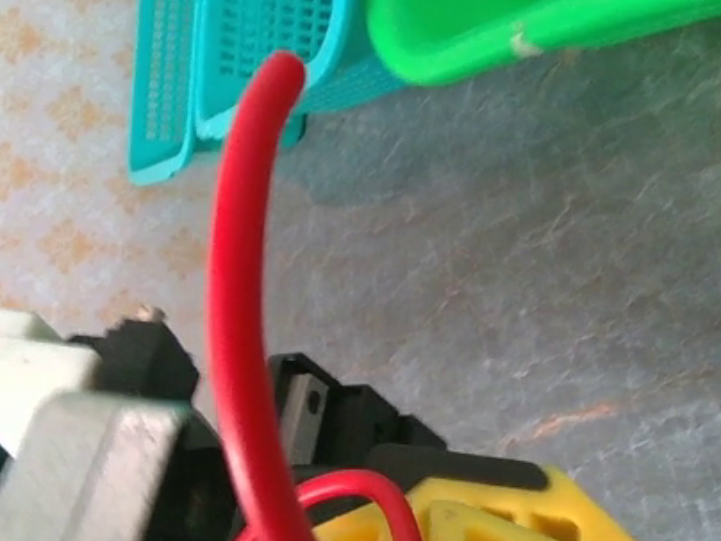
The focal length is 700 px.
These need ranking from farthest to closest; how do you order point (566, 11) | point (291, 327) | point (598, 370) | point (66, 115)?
point (66, 115) > point (291, 327) > point (598, 370) > point (566, 11)

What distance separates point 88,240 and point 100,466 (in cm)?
70.9

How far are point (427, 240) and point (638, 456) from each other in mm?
191

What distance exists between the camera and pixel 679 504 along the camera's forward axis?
0.257 meters

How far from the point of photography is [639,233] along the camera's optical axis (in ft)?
0.920

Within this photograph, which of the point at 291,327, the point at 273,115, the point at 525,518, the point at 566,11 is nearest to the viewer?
the point at 273,115

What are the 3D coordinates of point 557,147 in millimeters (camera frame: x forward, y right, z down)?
(327, 95, -59)

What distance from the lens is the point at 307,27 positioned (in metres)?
0.532

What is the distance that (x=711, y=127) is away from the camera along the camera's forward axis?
252mm

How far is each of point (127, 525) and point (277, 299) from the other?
537 millimetres

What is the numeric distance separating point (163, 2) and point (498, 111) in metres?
0.505

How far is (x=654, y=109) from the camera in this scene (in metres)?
0.277

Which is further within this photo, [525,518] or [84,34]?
[84,34]

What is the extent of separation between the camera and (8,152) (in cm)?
74.1

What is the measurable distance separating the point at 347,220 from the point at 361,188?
3.1 cm

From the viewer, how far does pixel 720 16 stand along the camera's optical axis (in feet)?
0.825

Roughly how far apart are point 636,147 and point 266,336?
0.439m

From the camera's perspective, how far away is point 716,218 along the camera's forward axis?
0.249 m

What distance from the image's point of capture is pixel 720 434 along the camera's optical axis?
0.796 ft

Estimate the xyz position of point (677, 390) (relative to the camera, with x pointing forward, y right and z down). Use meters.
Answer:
(0.260, 0.123, 0.047)

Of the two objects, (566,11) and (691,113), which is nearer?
(566,11)

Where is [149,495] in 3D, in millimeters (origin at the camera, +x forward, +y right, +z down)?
(108, -32, 34)

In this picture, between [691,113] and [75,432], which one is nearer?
[75,432]
